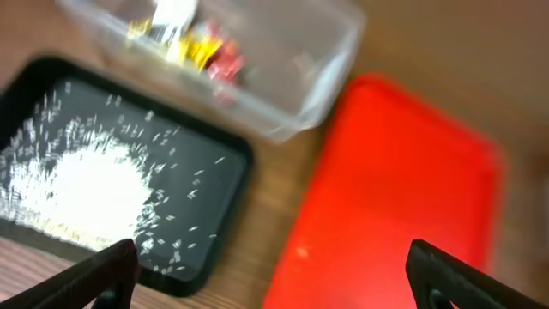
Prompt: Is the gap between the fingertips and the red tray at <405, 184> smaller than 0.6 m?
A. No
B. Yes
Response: B

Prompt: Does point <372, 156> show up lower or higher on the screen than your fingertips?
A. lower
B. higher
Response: B

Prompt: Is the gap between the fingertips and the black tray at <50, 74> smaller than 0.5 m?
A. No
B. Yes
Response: B

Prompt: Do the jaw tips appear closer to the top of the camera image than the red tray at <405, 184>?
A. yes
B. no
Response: B

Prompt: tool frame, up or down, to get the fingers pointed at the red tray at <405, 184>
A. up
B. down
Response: B

